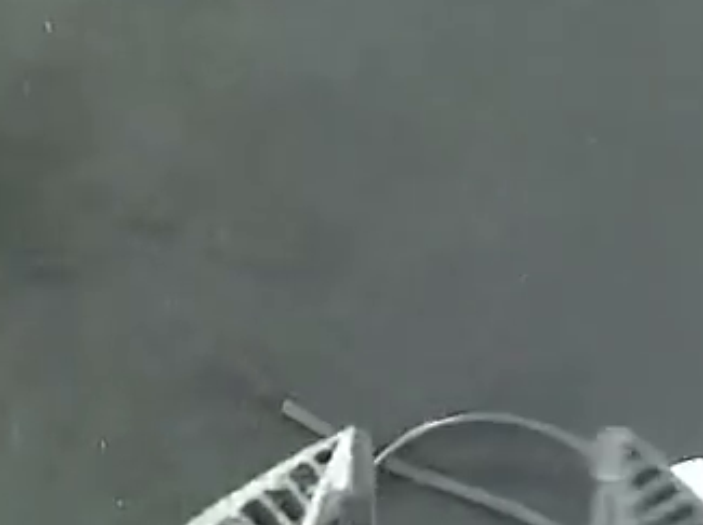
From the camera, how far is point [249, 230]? It's 32.3 cm away.
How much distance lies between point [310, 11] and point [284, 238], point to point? I'd say 8.6 cm.
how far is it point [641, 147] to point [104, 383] It comes to 20.4 cm.
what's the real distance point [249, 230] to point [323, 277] Straight line: 2.8 cm.
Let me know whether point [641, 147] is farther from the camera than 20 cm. Yep
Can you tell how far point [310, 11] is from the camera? The depth is 35.3 cm.
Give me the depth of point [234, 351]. Approximately 31.0 cm.
